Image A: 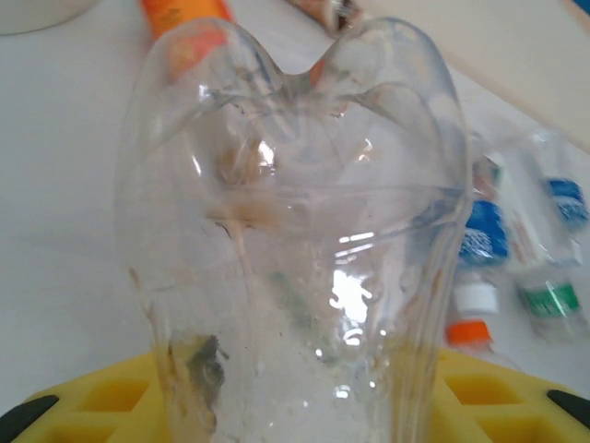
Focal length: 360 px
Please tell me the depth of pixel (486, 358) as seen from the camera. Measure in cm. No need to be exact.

32 cm, roughly.

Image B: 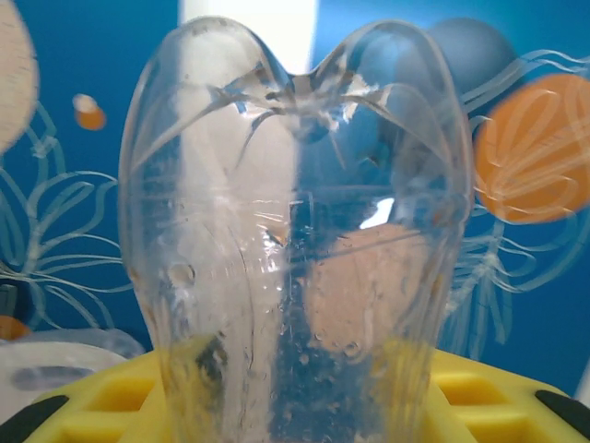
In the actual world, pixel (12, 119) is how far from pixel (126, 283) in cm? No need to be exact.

It's about 20 cm.

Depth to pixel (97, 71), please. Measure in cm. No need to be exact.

Its depth is about 34 cm.

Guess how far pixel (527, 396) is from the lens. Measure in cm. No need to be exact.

Roughly 6 cm.

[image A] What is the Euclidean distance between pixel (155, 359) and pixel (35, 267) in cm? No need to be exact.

That's roughly 16 cm.

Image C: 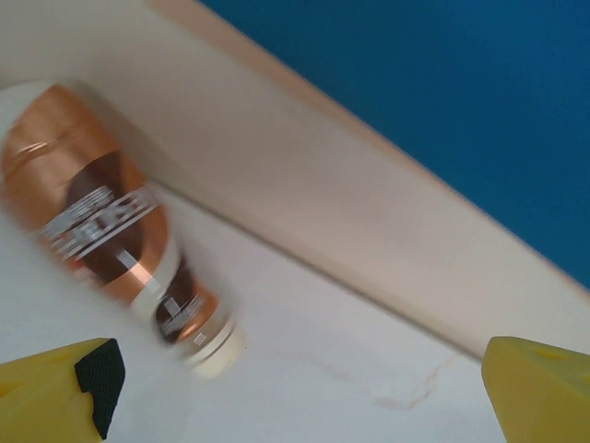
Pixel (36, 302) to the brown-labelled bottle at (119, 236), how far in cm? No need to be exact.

7 cm

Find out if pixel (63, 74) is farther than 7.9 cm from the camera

yes

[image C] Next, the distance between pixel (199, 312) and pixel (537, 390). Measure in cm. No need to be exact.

It's about 15 cm.

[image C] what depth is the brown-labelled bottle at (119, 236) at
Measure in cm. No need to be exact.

About 16 cm.

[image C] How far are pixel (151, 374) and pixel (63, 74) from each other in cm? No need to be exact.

I get 17 cm.

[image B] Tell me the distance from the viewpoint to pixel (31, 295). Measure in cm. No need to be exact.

It's 40 cm away.

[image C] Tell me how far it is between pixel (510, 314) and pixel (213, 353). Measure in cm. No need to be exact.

My estimate is 21 cm.

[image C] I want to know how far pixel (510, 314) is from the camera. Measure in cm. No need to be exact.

I'd say 26 cm.

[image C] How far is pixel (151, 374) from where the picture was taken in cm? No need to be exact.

20 cm or so.

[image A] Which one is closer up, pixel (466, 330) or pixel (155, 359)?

Pixel (155, 359) is closer.

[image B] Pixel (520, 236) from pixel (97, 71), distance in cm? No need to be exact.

Just about 48 cm.

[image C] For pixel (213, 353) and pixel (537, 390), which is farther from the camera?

That's pixel (213, 353).

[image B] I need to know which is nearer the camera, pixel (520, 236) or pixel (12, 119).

Closer: pixel (12, 119)

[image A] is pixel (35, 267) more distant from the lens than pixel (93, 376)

yes

